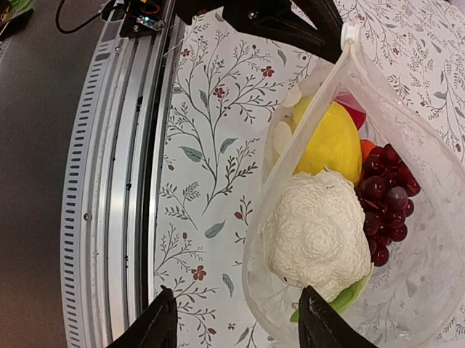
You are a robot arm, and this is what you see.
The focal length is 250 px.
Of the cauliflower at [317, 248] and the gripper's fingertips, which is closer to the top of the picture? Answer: the cauliflower at [317, 248]
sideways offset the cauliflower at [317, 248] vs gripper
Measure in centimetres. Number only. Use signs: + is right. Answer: 5.2
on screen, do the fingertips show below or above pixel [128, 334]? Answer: above
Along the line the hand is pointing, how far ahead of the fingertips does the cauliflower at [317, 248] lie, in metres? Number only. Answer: 0.049
